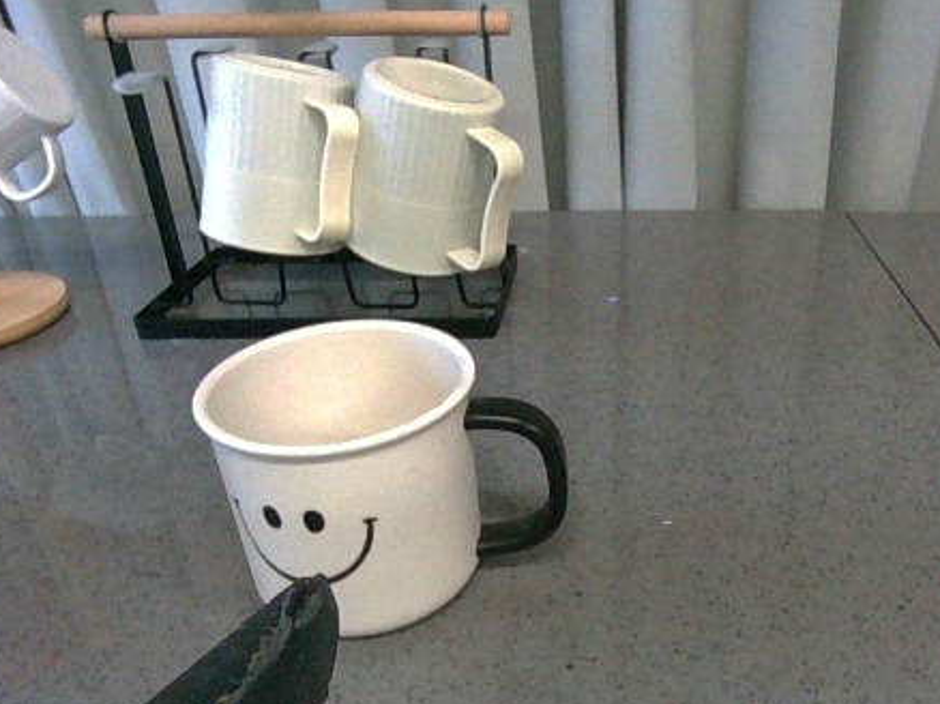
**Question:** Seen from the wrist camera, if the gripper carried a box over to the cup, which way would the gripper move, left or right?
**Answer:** left

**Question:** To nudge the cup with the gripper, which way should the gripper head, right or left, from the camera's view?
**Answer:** left

